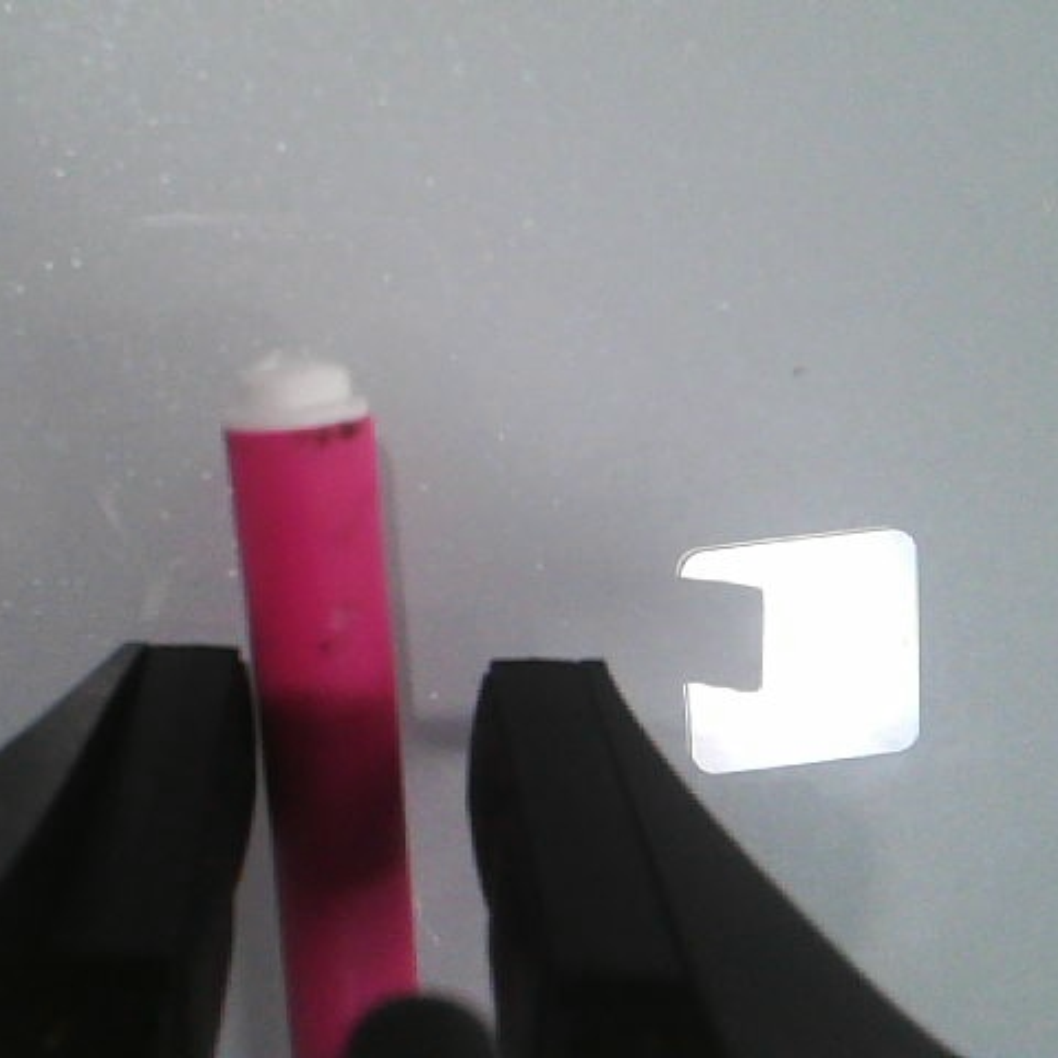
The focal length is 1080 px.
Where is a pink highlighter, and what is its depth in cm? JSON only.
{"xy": [298, 435], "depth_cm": 10.2}
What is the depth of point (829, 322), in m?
0.119
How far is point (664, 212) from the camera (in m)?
0.116
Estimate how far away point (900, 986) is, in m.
0.134
